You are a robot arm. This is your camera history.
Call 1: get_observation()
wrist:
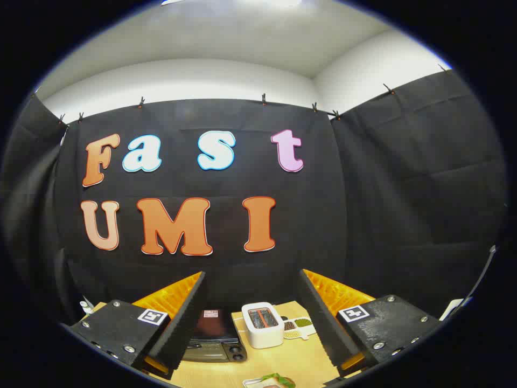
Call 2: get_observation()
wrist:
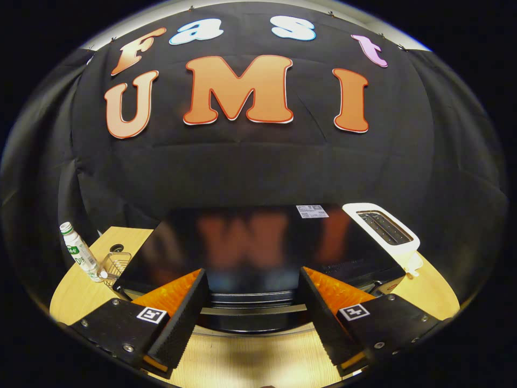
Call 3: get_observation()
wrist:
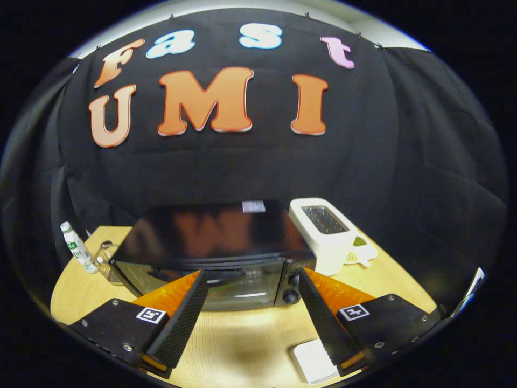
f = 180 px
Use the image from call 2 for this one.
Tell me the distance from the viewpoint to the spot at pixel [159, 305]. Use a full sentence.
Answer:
The spot at pixel [159, 305] is at a depth of 7.3 centimetres.
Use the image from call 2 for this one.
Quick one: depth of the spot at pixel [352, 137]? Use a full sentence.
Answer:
Along the camera's viewing axis, the spot at pixel [352, 137] is 52.5 centimetres out.
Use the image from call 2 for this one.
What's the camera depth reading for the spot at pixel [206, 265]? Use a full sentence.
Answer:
The image puts the spot at pixel [206, 265] at a depth of 16.0 centimetres.
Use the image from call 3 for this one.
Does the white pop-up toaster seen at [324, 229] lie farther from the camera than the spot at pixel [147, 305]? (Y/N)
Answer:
Y.
